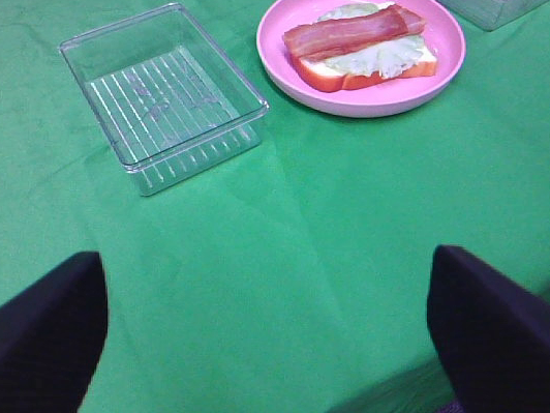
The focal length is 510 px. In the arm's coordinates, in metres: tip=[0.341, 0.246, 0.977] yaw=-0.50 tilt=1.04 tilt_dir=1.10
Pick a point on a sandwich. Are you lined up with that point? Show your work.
Sandwich: at (365, 43)
Going straight down, the gripper lands: below the image
Gap right in the image: about 0.097 m
Gap up in the image: about 0.356 m
Image right, in the arm's axes = (cos(yaw), sin(yaw)) = (cos(-0.50), sin(-0.50)) = (0.878, -0.479)
Image up, in the arm's axes = (-sin(yaw), cos(yaw)) = (0.479, 0.878)
Move = gap right * image right + gap up * image up = 0.097 * (0.878, -0.479) + 0.356 * (0.479, 0.878) = (0.256, 0.266) m
Target = tip + move = (0.341, 0.246) + (0.256, 0.266) = (0.597, 0.512) m
Length of the move = sqrt(0.256^2 + 0.266^2) = 0.369 m
Lined up (within 0.02 m)? 0.369 >= 0.02, so no
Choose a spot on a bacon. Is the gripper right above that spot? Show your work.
Bacon: at (319, 40)
Going straight down, the gripper lands: below the image
Gap right in the image: about 0.051 m
Gap up in the image: about 0.359 m
Image right, in the arm's axes = (cos(yaw), sin(yaw)) = (cos(-0.50), sin(-0.50)) = (0.878, -0.479)
Image up, in the arm's axes = (-sin(yaw), cos(yaw)) = (0.479, 0.878)
Move = gap right * image right + gap up * image up = 0.051 * (0.878, -0.479) + 0.359 * (0.479, 0.878) = (0.217, 0.291) m
Target = tip + move = (0.341, 0.246) + (0.217, 0.291) = (0.558, 0.537) m
Length of the move = sqrt(0.217^2 + 0.291^2) = 0.363 m
Lined up (within 0.02 m)? 0.363 >= 0.02, so no
